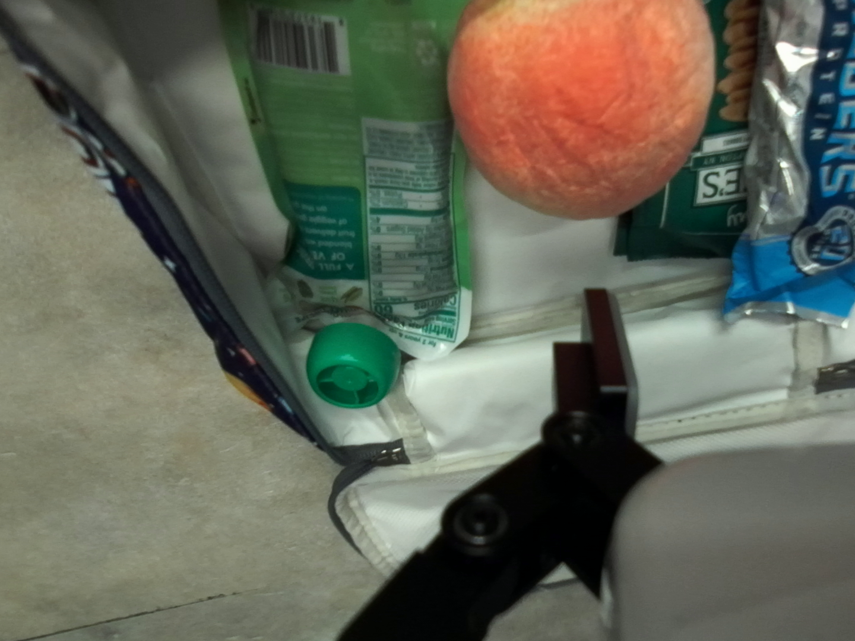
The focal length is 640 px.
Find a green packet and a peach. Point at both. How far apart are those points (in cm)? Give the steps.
Green packet: at (335, 59), depth ≈ 18.2 cm
Peach: at (581, 74), depth ≈ 14.7 cm
Offset across the image ≈ 6.9 cm
Depth offset = 18.2 - 14.7 = 3.5 cm
Straight-line distance = √(offset across the image² + depth offset²) = √(6.9² + 3.5²) = 7.7 cm
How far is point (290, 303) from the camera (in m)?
0.23
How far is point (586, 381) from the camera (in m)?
0.12
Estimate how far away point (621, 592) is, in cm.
6.9
